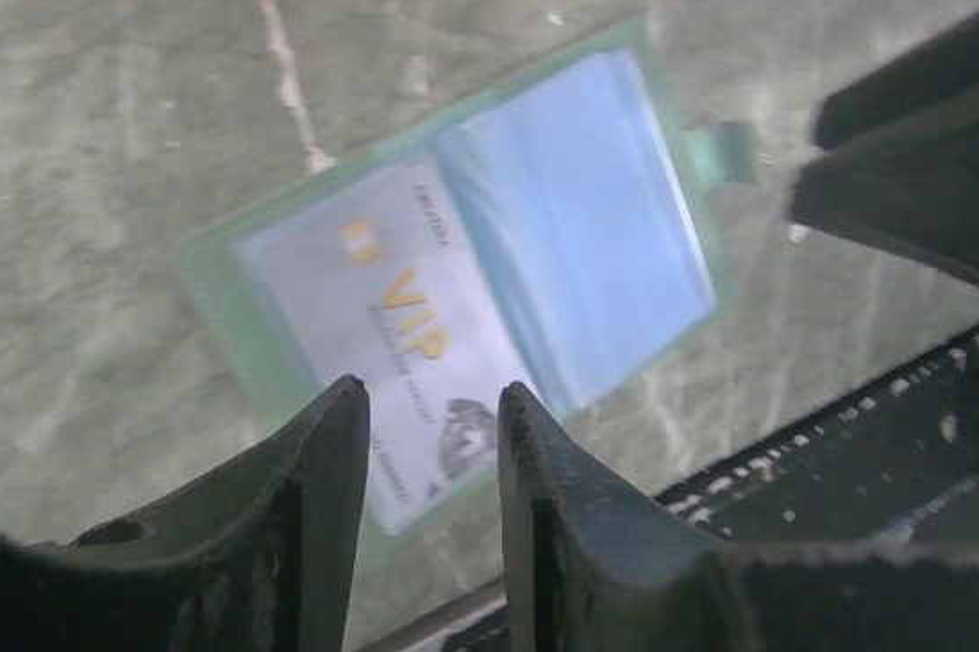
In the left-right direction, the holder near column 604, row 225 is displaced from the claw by 4.7 cm right.
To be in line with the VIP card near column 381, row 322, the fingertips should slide 1.7 cm left.
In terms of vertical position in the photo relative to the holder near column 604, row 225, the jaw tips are further down.
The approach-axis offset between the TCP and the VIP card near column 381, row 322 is 4.6 cm.
